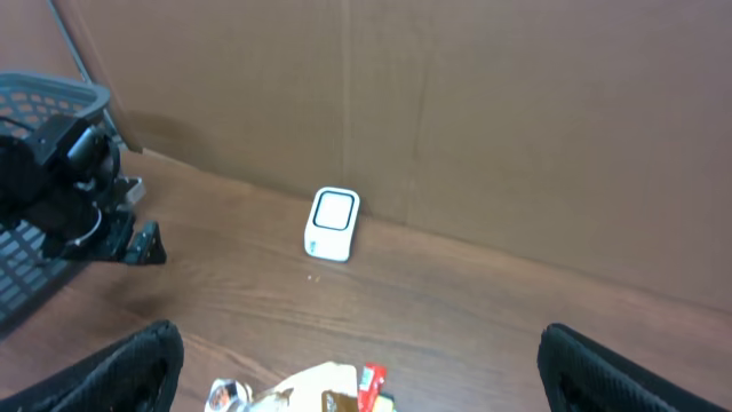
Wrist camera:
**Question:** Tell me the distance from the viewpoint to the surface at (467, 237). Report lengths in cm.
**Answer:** 76.8cm

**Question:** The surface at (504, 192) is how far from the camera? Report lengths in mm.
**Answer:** 667mm

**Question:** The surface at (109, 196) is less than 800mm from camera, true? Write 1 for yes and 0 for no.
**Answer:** 1

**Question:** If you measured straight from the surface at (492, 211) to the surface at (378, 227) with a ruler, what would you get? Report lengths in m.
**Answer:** 0.238m

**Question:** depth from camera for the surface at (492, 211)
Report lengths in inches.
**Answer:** 27.7in

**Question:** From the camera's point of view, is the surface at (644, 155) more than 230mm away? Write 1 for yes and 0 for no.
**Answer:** 1

